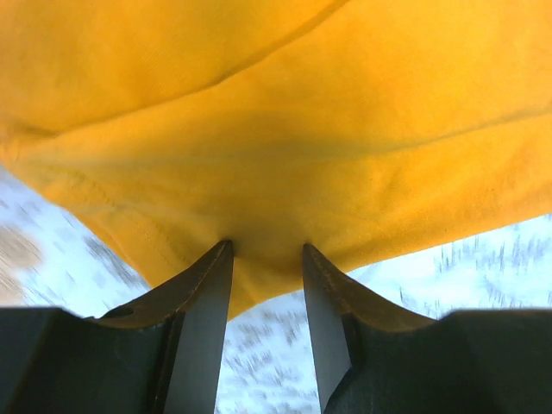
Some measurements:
How much space is there between your fingertips and the cloth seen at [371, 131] in centimeters? Number only.
Answer: 6.7
